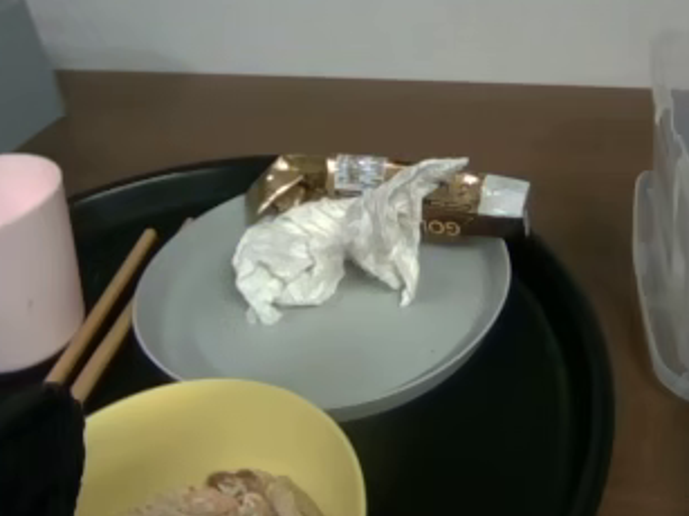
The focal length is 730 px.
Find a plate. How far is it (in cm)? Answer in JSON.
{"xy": [355, 353], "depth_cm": 34.2}
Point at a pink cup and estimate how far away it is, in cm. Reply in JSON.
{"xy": [12, 321], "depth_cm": 32.3}
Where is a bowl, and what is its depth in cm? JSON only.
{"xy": [191, 429], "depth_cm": 26.9}
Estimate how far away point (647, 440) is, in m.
0.30
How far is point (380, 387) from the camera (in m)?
0.32
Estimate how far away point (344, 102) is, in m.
0.61
